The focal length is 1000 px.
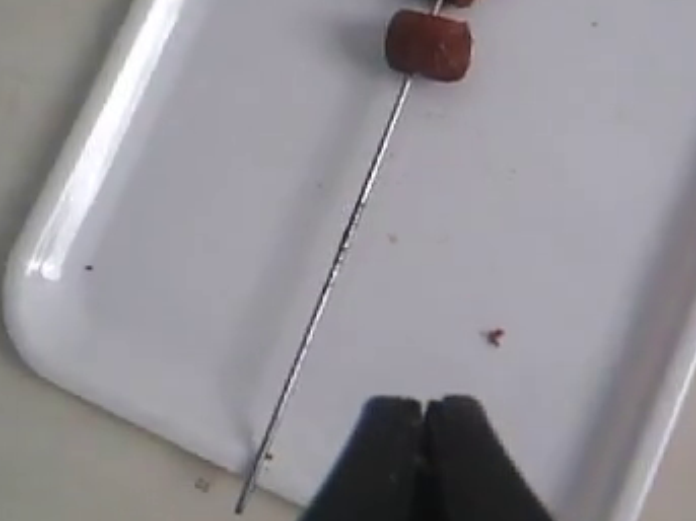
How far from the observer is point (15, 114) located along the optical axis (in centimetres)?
32.9

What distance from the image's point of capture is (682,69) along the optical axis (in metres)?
0.275

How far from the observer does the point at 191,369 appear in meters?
0.300

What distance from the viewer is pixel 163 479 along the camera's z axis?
298 millimetres

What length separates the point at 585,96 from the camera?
282 millimetres

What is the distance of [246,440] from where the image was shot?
0.961 feet

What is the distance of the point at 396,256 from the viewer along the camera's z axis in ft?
0.949

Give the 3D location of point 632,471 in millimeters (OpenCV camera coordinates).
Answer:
(75, 56, 264)

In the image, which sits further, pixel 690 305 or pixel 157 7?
pixel 157 7

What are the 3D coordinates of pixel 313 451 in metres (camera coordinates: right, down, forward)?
(-0.009, 0.054, 0.288)

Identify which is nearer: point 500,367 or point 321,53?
point 500,367

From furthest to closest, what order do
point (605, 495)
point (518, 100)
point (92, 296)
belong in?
point (92, 296) → point (518, 100) → point (605, 495)

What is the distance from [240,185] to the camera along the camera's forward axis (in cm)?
30.5

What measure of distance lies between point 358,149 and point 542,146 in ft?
0.180

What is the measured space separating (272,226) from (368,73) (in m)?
0.054

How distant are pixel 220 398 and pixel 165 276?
0.041 m

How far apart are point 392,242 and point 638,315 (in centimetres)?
7.2

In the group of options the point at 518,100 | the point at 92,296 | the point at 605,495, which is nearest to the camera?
the point at 605,495

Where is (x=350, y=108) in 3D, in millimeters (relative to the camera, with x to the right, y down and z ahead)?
(1, -46, 299)

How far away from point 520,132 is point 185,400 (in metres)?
0.125

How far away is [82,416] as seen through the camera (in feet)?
1.007

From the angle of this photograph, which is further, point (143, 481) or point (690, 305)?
point (143, 481)

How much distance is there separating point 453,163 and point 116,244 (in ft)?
0.349
